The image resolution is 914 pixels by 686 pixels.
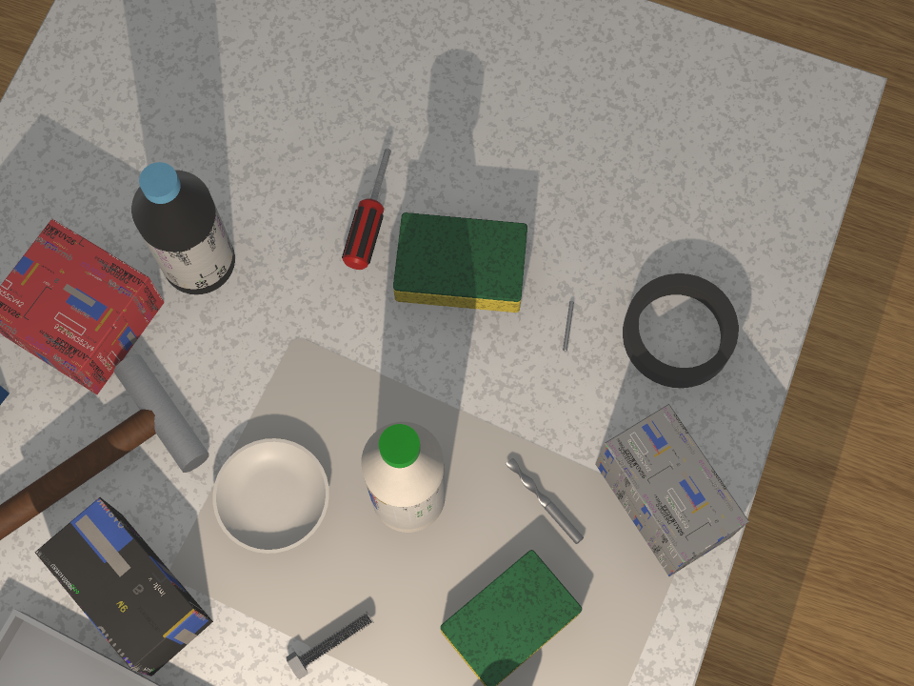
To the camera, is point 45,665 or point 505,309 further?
point 505,309

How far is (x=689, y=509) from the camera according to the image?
1079 millimetres

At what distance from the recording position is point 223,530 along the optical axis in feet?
3.722

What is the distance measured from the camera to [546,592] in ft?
3.636

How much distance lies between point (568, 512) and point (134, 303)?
1.350 ft

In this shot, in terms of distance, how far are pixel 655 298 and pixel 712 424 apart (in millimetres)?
124

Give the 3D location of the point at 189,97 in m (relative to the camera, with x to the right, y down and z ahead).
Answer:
(-0.252, -0.232, 1.280)

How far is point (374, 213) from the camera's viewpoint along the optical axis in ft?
3.992

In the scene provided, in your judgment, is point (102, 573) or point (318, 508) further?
point (318, 508)

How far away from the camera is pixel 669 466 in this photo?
3.575 feet

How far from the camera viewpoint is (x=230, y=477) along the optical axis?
115.6 centimetres

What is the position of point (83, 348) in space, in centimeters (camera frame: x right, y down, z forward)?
(-31.3, 0.4, 113.5)

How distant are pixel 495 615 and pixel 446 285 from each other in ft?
0.939

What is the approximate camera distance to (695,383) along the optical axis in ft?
3.879

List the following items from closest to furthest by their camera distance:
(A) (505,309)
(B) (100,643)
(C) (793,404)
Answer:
(B) (100,643), (A) (505,309), (C) (793,404)

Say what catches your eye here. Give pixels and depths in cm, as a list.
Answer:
- bottle (183, 229): 109.7 cm
- bolt (326, 646): 111.0 cm

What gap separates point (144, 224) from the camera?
1.099 meters

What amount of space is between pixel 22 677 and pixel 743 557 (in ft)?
3.469
